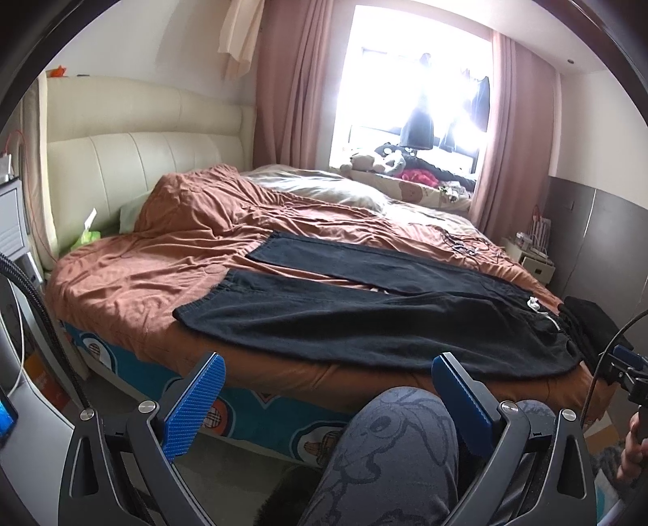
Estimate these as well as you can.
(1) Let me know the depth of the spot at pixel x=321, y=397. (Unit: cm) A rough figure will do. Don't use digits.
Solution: thirty-three centimetres
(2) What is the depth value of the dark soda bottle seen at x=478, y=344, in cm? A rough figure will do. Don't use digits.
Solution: not in frame
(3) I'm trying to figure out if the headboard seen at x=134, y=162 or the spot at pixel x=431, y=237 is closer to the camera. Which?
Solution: the headboard seen at x=134, y=162
